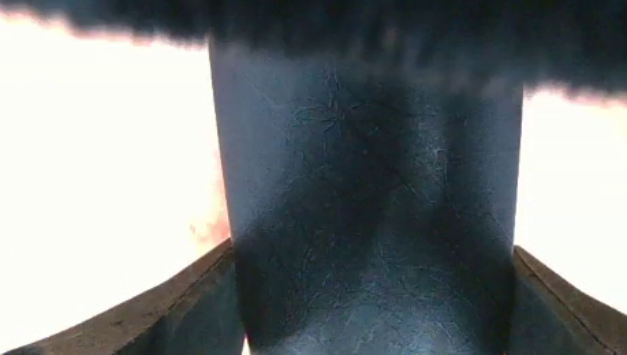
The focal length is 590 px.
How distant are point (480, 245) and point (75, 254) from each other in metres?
0.111

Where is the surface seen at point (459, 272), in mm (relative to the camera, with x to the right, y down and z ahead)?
(29, 18, 112)

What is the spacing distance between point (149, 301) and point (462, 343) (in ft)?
0.199

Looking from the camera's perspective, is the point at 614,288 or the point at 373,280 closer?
the point at 373,280

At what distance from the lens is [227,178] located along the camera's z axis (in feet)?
0.412

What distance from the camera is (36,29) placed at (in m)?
0.141

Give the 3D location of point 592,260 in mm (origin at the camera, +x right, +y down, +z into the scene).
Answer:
(78, 23, 158)

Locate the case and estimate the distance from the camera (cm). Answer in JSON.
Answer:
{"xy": [370, 322], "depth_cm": 11.4}

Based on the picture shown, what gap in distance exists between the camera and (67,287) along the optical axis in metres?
0.172

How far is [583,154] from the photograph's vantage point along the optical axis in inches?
5.69

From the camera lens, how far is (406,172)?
106 mm

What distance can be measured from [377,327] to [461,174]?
34mm

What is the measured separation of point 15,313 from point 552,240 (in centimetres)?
15.2

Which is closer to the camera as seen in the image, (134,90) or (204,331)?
(204,331)

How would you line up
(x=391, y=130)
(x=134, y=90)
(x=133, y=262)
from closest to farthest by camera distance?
(x=391, y=130)
(x=134, y=90)
(x=133, y=262)

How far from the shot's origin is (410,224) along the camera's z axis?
10.8cm

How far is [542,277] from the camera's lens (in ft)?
0.379

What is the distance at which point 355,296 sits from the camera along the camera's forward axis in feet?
0.370
